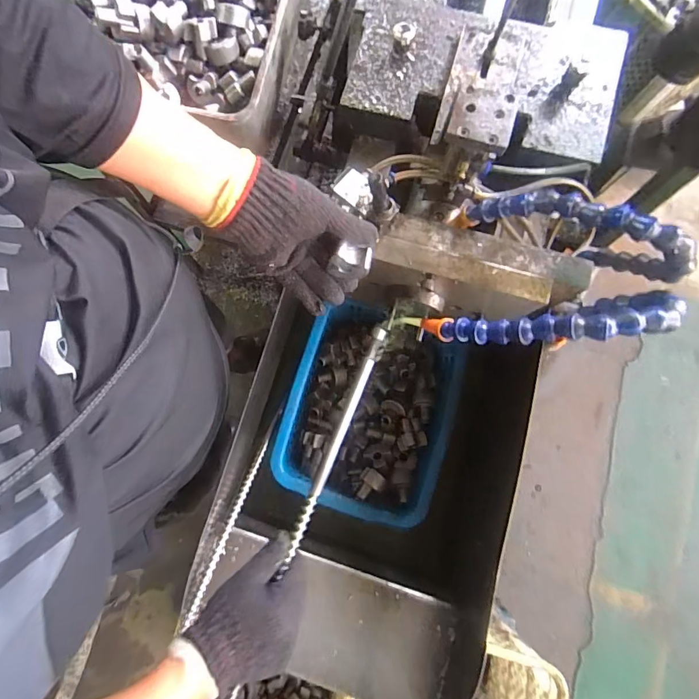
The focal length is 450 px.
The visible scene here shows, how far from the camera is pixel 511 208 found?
0.482 metres

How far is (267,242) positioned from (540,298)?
30.7cm

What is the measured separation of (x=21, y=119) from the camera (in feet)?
0.902

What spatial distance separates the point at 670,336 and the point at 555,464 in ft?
1.693

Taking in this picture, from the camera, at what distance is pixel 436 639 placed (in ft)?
2.022

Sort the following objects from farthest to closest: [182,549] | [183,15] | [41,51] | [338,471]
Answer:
[182,549] > [338,471] > [183,15] > [41,51]

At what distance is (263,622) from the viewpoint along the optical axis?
1.459ft

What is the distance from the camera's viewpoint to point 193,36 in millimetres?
571

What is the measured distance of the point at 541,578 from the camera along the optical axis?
131.2 cm

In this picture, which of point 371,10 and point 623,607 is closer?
point 371,10

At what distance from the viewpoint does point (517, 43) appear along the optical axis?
0.577 metres

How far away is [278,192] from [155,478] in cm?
25.7

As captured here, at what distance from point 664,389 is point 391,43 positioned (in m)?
1.290

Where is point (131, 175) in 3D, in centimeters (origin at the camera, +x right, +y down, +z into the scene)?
(-17.8, -14.1, 33.5)

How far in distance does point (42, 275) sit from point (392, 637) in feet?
1.988

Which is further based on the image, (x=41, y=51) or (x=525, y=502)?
(x=525, y=502)

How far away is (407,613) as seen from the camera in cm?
62.0

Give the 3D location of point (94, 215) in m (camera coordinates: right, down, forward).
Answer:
(-0.195, -0.102, 0.313)

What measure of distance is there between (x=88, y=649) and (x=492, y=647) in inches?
40.07

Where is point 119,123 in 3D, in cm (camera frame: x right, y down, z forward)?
(-16.8, -16.4, 29.7)

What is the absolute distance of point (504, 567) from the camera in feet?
4.218

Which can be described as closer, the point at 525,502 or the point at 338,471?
the point at 338,471

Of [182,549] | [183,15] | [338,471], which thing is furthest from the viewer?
[182,549]
